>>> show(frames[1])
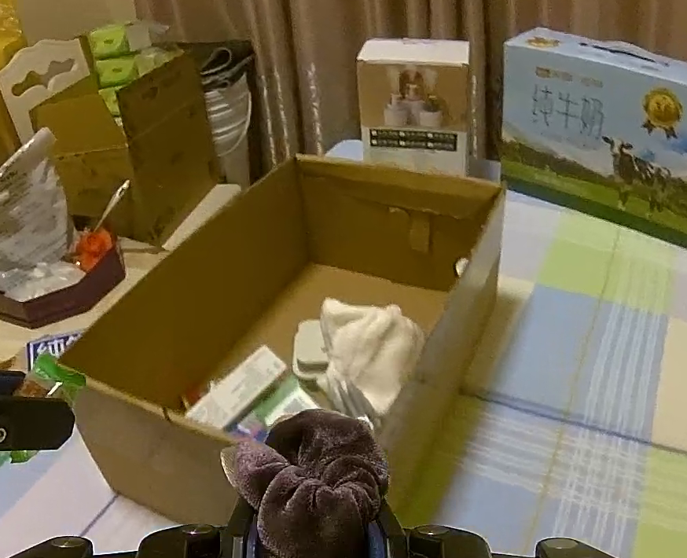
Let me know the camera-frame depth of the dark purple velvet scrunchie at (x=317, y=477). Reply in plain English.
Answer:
Along the camera's viewing axis, the dark purple velvet scrunchie at (x=317, y=477) is 12.5 centimeters out.
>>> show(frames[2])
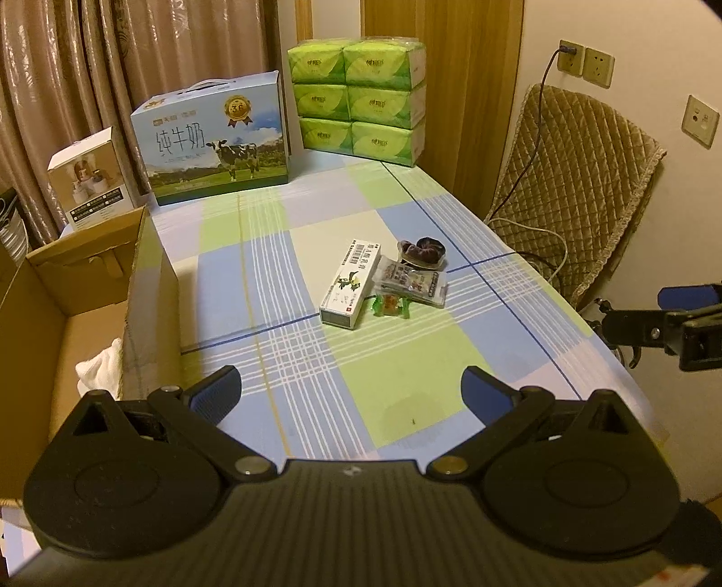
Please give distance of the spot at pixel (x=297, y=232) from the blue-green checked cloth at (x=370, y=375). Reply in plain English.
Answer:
The blue-green checked cloth at (x=370, y=375) lies at a distance from the spot at pixel (x=297, y=232) of about 26.3 centimeters.
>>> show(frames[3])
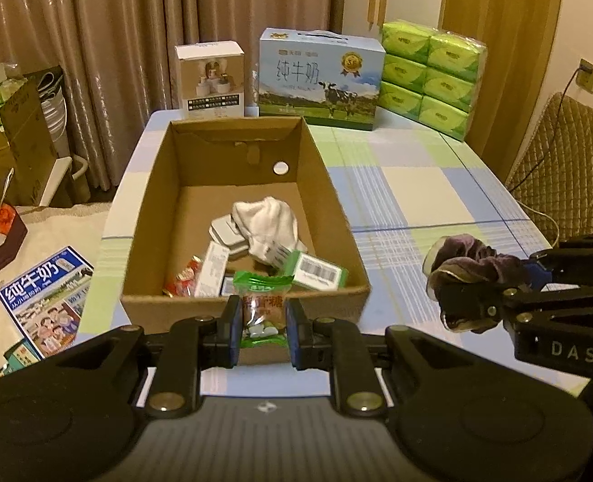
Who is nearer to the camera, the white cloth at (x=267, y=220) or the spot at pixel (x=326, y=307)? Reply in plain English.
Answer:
In the comparison between the white cloth at (x=267, y=220) and the spot at pixel (x=326, y=307), the closer to the camera is the spot at pixel (x=326, y=307).
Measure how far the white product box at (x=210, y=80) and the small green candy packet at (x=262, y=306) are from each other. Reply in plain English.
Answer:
Between the white product box at (x=210, y=80) and the small green candy packet at (x=262, y=306), the distance is 60.0 centimeters.
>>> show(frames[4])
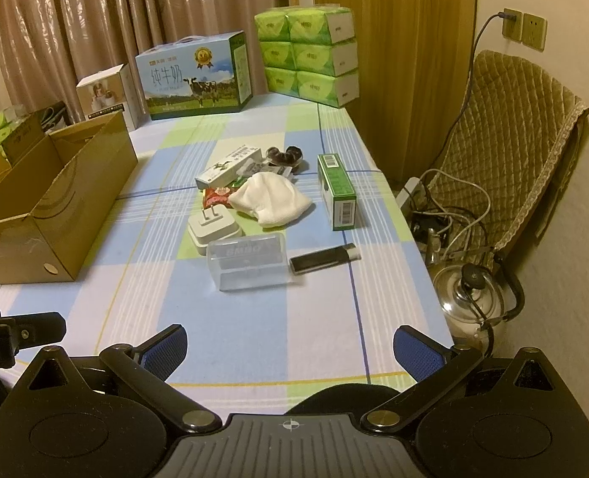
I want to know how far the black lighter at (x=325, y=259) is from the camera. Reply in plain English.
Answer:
The z-distance from the camera to the black lighter at (x=325, y=259) is 37.6 centimeters.
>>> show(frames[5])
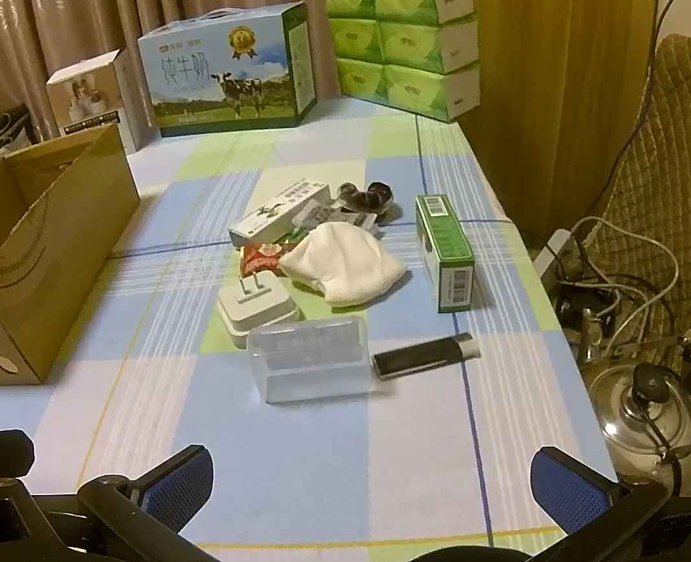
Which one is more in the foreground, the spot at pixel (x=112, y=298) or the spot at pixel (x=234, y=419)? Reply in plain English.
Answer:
Between the spot at pixel (x=234, y=419) and the spot at pixel (x=112, y=298), the nearer to the camera turns out to be the spot at pixel (x=234, y=419).
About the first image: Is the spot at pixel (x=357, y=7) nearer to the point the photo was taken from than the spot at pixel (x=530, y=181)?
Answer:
no
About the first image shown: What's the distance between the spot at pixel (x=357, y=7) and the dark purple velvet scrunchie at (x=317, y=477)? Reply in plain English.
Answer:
Measured point to point, the spot at pixel (x=357, y=7) and the dark purple velvet scrunchie at (x=317, y=477) are 171.5 centimeters apart.
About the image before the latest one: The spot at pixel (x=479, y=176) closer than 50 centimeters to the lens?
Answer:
no
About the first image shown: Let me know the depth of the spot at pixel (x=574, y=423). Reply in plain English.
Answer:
Relative to the camera, the spot at pixel (x=574, y=423) sits at a depth of 44.2 centimeters.
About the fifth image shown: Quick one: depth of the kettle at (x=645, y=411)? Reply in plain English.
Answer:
The range from the camera to the kettle at (x=645, y=411) is 45.8 centimeters.
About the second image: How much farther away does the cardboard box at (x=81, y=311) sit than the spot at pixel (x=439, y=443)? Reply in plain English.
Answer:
Depth-wise, the cardboard box at (x=81, y=311) exceeds the spot at pixel (x=439, y=443) by 10.5 centimeters.
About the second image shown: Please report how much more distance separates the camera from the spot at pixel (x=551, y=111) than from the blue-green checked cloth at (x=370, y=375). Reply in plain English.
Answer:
The depth gap between the blue-green checked cloth at (x=370, y=375) and the farther spot at pixel (x=551, y=111) is 33.6 centimeters.
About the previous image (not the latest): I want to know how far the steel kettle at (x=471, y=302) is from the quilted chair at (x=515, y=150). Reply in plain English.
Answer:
Taking depth into account, the steel kettle at (x=471, y=302) and the quilted chair at (x=515, y=150) are 42.5 centimeters apart.
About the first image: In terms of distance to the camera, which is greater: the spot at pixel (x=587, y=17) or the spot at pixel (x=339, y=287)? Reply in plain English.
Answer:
From the camera's viewpoint, the farther of the spot at pixel (x=587, y=17) and the spot at pixel (x=339, y=287) is the spot at pixel (x=587, y=17).
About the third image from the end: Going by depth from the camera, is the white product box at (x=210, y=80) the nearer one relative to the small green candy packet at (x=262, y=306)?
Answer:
no
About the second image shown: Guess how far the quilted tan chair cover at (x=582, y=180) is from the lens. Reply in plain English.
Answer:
The scene depth at the quilted tan chair cover at (x=582, y=180) is 66.1 centimeters.
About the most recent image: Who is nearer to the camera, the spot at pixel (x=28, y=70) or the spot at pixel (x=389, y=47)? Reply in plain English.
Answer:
Of the spot at pixel (x=389, y=47) and the spot at pixel (x=28, y=70), the one nearer the lens is the spot at pixel (x=389, y=47).
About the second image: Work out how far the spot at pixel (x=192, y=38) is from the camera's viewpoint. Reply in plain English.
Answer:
Looking through the camera, the spot at pixel (x=192, y=38) is about 95.9 centimeters away.
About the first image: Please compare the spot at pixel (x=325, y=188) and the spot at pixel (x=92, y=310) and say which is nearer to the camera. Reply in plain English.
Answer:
Looking at the spot at pixel (x=325, y=188) and the spot at pixel (x=92, y=310), what sits nearer the lens is the spot at pixel (x=325, y=188).
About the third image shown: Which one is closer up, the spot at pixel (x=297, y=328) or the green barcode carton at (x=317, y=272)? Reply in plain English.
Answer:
Between the spot at pixel (x=297, y=328) and the green barcode carton at (x=317, y=272), the one that comes first in depth is the spot at pixel (x=297, y=328).
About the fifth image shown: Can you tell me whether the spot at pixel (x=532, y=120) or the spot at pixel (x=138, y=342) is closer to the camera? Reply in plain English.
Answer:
Weighing the spot at pixel (x=532, y=120) against the spot at pixel (x=138, y=342) for camera distance, the nearer is the spot at pixel (x=138, y=342).
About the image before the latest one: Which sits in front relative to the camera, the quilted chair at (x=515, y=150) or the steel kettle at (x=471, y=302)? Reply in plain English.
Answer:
Of the quilted chair at (x=515, y=150) and the steel kettle at (x=471, y=302), the camera is closer to the steel kettle.
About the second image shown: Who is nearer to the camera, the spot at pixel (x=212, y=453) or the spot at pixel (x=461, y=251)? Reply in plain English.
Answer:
Looking at the spot at pixel (x=212, y=453) and the spot at pixel (x=461, y=251), what sits nearer the lens is the spot at pixel (x=212, y=453).
